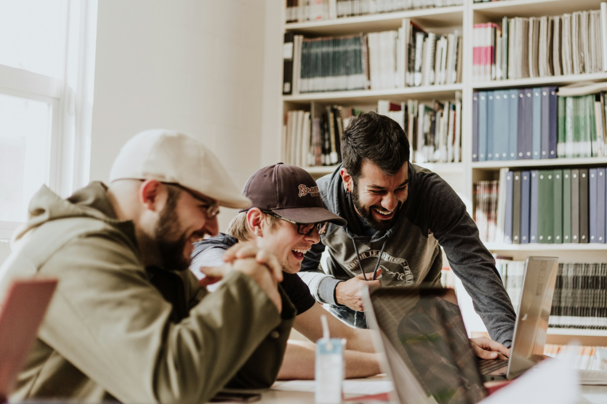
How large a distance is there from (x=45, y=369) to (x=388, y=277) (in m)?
1.53

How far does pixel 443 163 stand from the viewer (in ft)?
9.69

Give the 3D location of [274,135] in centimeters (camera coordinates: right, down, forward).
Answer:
(-16, -37, 331)

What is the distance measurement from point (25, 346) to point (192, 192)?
1.35ft

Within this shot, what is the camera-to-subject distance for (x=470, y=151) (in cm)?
286

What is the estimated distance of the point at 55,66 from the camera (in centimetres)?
238

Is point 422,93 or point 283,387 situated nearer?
point 283,387

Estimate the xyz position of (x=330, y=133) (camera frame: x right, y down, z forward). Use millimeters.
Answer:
(143, -372, 3203)

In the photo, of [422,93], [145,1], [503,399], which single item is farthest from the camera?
[422,93]

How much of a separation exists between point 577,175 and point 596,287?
0.52 metres

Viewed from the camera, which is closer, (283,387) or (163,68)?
(283,387)

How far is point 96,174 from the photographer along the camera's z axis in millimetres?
2346

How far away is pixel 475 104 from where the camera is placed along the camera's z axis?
288 cm

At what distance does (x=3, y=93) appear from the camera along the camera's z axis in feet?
7.12

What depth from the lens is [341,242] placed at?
221 cm

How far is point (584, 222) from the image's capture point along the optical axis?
269 cm

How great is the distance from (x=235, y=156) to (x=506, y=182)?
1354 millimetres

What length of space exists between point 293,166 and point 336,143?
1.40 meters

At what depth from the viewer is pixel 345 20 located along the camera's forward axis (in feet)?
10.4

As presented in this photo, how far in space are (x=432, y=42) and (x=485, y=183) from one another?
0.77 metres

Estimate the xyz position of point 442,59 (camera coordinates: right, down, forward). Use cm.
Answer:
(70, -72, 300)

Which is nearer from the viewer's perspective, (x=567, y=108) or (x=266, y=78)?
(x=567, y=108)

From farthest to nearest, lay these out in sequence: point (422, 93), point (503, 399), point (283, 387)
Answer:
point (422, 93) > point (283, 387) > point (503, 399)
